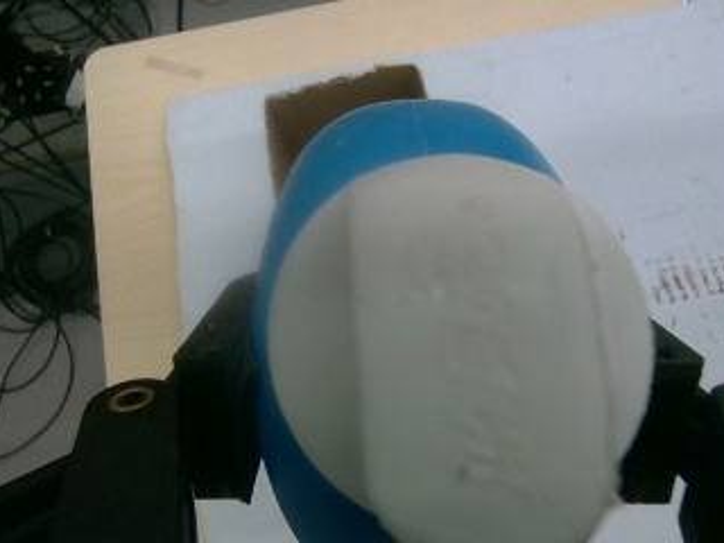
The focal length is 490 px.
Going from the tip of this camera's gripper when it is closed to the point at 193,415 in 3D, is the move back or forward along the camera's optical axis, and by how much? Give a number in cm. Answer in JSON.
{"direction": "back", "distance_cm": 3.9}

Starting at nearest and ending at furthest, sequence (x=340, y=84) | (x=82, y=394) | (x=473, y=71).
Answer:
(x=340, y=84) → (x=473, y=71) → (x=82, y=394)

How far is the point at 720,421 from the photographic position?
6.6 cm

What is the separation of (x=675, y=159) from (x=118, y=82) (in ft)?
1.78

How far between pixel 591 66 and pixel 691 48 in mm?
96

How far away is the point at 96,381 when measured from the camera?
3.320ft

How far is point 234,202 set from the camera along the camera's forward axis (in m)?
0.45

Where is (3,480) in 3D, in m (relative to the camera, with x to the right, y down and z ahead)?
(-0.724, 0.423, 0.981)

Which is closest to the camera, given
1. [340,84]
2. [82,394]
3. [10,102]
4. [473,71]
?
[340,84]

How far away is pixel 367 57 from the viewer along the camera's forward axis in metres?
0.48

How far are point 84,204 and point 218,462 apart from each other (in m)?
1.16

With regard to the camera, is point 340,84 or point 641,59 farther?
point 641,59

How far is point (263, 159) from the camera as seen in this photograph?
460 millimetres

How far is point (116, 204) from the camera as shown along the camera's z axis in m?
0.47

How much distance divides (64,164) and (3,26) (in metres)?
0.34

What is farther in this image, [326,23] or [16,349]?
[16,349]

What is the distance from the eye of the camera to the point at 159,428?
0.06 m

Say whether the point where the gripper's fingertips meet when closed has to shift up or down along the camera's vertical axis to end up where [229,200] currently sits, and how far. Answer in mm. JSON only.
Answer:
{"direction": "up", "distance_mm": 73}

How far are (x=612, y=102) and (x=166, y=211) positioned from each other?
432 mm

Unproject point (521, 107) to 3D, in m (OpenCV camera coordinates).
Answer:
(0.150, -0.154, 0.460)

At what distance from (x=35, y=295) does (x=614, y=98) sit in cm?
110.8

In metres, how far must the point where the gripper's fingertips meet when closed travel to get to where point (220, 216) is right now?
0.37

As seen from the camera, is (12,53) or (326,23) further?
(12,53)

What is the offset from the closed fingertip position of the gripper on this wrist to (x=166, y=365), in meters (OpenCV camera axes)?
(-0.186, 0.078, 0.326)

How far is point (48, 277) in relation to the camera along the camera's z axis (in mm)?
1038

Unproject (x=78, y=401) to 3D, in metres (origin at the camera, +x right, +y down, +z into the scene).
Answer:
(-0.587, 0.270, 1.007)

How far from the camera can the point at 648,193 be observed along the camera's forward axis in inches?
17.26
